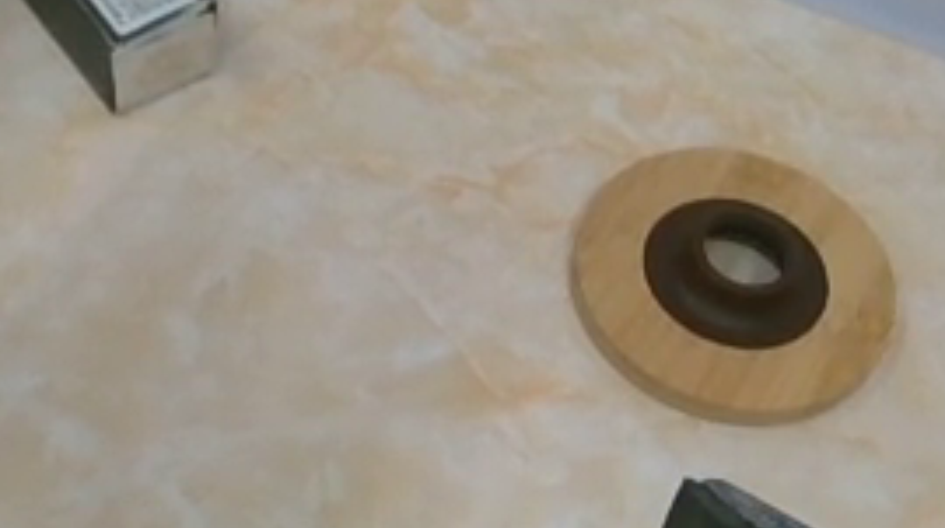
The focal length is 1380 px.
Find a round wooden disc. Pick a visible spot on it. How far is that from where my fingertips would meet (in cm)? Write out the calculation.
Where the fingertips would meet: at (259, 508), depth: about 14.9 cm
Round wooden disc: at (726, 382), depth: about 48.9 cm
Forward = object depth - fingertip depth = 48.9 - 14.9 = 34.0 cm
Right of the fingertips: about 15.8 cm
Down from the fingertips: about 0.1 cm
Total distance = sqrt(forward^2 + right^2 + down^2) = sqrt(34.0^2 + 15.8^2 + 0.1^2) = 37.5 cm
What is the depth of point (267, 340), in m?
0.508
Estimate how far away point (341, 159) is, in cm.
55.7
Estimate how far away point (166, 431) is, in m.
0.487
